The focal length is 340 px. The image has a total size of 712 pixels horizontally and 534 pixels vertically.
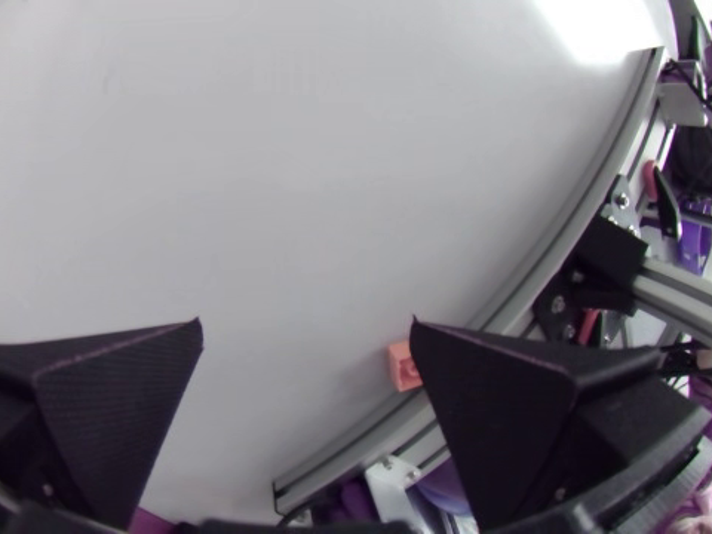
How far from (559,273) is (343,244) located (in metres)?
0.17

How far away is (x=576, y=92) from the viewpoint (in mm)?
240

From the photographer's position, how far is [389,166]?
0.21m

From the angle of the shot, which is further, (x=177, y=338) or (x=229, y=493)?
(x=229, y=493)

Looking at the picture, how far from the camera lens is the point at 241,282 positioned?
210mm

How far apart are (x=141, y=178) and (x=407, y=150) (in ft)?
0.57

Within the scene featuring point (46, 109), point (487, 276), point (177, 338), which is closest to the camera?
point (177, 338)

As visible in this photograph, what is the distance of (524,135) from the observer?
23.5 cm

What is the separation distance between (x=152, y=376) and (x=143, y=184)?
0.498ft

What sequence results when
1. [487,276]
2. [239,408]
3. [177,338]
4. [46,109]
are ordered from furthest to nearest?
[487,276] → [239,408] → [46,109] → [177,338]

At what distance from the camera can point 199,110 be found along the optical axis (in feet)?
0.56

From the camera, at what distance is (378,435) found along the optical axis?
0.802 ft

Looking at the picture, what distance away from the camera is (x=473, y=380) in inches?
3.25

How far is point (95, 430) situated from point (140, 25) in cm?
22.9

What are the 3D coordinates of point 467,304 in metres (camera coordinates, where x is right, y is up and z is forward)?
(0.091, -0.031, 0.261)

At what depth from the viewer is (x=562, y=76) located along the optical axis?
0.758ft

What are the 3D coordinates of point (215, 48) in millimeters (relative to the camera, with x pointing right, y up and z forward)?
(-83, 135, 162)

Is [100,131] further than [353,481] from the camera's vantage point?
No

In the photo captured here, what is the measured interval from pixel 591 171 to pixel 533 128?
82 mm

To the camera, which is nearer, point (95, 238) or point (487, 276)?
point (95, 238)

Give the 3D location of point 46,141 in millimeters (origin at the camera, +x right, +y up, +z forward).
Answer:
(-208, 83, 144)

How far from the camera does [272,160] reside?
193 mm

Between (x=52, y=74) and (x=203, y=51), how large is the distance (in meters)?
0.12
